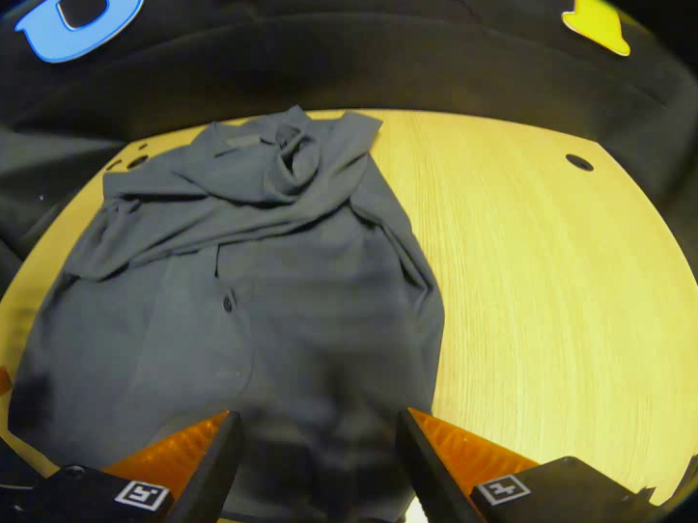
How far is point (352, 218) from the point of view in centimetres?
31.4

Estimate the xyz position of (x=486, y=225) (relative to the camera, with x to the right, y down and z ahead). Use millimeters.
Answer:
(147, -46, 308)

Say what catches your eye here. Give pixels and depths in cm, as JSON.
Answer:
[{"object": "collar", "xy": [220, 143], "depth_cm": 46.2}]

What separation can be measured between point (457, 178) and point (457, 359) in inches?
10.23

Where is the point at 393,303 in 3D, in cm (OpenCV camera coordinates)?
(3.5, 3.6, 23.6)

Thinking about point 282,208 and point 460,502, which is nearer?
point 460,502

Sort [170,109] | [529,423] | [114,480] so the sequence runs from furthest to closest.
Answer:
[170,109] → [529,423] → [114,480]

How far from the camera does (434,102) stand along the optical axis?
1.613 ft

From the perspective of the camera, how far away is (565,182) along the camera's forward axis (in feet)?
1.174

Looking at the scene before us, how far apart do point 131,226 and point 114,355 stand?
192 millimetres

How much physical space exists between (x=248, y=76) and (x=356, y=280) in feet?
1.543

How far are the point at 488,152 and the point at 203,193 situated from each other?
1.322 feet

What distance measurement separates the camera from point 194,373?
0.211 metres

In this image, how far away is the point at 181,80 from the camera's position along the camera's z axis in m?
0.423

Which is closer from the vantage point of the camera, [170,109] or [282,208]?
[282,208]

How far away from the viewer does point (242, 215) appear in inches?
11.96

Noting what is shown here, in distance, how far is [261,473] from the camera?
154 mm

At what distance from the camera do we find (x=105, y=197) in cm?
33.0
